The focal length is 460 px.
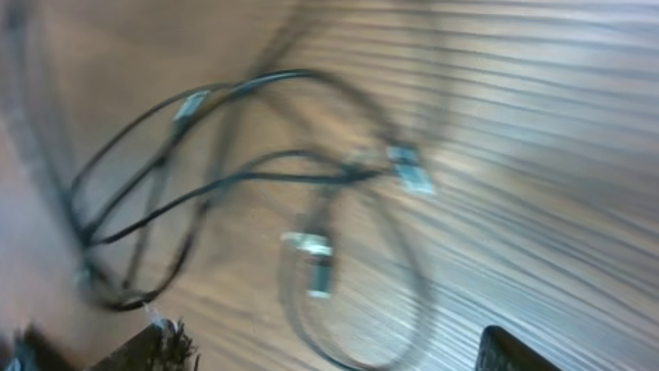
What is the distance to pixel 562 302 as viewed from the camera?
0.729 feet

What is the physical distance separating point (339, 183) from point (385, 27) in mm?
95

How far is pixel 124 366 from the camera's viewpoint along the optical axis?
0.242 feet

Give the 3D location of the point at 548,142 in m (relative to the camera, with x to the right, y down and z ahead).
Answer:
(0.104, -0.020, 0.214)

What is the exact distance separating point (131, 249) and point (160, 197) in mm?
71

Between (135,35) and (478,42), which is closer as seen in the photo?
(478,42)

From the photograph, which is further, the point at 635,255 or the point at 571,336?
the point at 571,336

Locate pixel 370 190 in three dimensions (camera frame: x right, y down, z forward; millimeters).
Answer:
(24, 3, 271)

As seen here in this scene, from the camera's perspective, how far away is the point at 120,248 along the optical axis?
0.422 meters

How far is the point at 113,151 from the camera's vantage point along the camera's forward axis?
0.405 m

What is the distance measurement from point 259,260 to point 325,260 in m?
0.058

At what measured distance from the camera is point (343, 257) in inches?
11.37

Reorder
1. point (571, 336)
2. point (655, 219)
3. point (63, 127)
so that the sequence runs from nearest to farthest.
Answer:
1. point (655, 219)
2. point (571, 336)
3. point (63, 127)

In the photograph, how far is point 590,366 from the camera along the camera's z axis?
0.220 metres

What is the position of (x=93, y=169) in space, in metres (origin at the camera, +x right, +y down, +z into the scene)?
(-0.219, -0.015, 0.426)

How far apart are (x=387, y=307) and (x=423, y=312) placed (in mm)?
23

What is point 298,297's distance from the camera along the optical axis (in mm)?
314

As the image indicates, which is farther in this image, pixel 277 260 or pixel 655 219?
pixel 277 260

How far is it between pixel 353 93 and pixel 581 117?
0.120 metres

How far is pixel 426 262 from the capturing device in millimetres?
258

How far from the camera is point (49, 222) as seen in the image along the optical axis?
487mm

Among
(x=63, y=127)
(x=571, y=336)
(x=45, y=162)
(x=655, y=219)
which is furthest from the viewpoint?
(x=45, y=162)

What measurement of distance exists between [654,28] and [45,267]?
0.576 m
